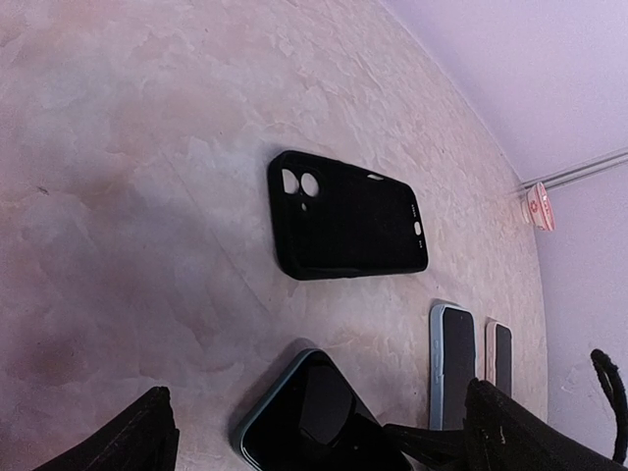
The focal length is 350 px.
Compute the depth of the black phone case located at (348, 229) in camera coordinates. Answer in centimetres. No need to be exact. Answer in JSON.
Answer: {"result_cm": 23}
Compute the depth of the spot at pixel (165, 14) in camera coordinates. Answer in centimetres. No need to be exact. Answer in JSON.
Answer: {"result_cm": 17}
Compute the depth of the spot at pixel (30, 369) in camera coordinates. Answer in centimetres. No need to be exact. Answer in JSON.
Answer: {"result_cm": 9}
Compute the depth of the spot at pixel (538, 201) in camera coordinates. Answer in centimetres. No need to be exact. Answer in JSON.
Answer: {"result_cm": 64}
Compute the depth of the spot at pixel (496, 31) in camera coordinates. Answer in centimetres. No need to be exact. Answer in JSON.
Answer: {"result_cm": 46}
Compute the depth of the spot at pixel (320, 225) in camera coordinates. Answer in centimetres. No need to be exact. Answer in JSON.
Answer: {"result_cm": 21}
